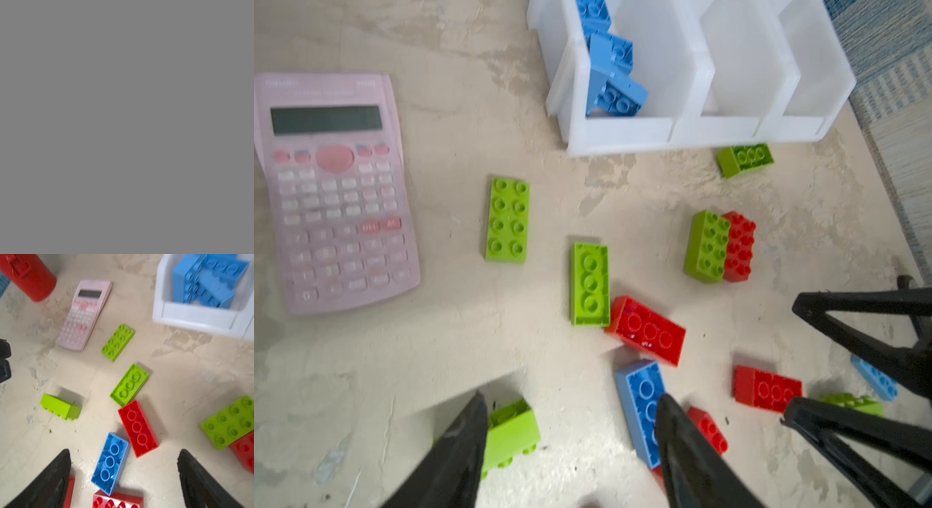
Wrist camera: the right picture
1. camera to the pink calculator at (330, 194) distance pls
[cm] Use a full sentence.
The pink calculator at (330, 194) has a depth from the camera of 19.1 centimetres.
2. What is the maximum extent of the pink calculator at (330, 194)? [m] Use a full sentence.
At its longest, the pink calculator at (330, 194) measures roughly 0.154 metres.
